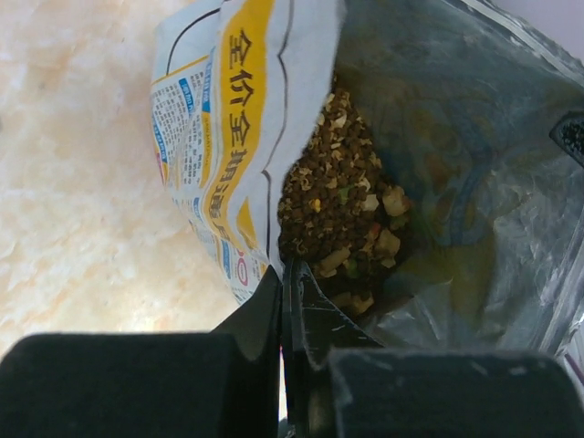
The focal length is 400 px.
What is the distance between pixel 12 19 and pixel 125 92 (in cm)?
10.9

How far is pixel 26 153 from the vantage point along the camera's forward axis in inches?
14.08

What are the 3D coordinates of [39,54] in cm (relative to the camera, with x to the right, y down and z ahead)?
(-23.2, -15.2, 35.8)

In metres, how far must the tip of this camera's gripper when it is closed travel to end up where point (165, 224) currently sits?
0.294

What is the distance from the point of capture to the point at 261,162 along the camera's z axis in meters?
0.133

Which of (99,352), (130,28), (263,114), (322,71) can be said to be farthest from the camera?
(130,28)

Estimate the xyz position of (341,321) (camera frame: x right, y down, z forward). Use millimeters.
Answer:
(12, 24, 94)

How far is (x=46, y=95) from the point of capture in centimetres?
36.2

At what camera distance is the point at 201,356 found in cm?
3.4

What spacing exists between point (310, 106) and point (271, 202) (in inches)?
1.28

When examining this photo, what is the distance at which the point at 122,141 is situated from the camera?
15.41 inches

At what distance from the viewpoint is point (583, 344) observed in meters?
0.720

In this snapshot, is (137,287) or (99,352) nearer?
(99,352)

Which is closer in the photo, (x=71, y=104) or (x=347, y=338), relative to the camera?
(x=347, y=338)

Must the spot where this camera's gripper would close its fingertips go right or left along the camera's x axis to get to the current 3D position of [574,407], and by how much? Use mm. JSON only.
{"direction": "right", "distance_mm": 24}

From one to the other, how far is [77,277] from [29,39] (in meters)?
0.224

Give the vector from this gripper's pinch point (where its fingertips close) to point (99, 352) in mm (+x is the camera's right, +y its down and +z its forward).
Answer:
(-16, -8, -115)

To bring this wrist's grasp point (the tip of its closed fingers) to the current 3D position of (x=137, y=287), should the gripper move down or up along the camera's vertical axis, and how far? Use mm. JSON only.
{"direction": "down", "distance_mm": 51}

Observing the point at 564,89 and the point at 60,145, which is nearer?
the point at 564,89

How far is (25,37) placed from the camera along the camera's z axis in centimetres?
35.3

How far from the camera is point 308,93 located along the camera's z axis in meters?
0.115

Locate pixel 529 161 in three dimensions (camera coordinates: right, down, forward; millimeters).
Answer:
(125, -30, 206)

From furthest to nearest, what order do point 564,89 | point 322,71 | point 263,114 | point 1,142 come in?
point 1,142 > point 564,89 > point 263,114 > point 322,71

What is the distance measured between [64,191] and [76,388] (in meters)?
0.396

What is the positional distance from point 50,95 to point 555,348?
0.433 metres

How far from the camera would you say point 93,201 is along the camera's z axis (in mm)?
383

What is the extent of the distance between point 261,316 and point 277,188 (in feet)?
0.149
